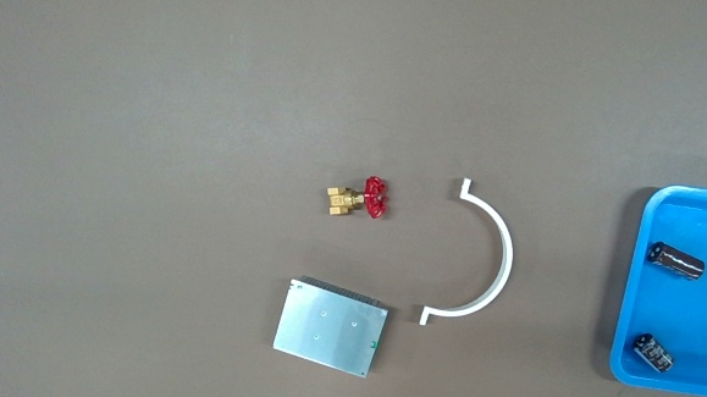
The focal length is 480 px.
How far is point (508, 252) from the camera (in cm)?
60.3
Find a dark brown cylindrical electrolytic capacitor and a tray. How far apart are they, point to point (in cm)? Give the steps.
Dark brown cylindrical electrolytic capacitor: at (666, 255), depth ≈ 59.3 cm
Tray: at (701, 319), depth ≈ 62.9 cm
Offset in the image plane ≈ 10.9 cm
Depth offset = 62.9 − 59.3 = 3.6 cm
Distance = √(offset in the image plane² + depth offset²) = √(10.9² + 3.6²) = 11.5 cm
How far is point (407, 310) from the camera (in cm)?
64.6
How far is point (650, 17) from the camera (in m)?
0.570
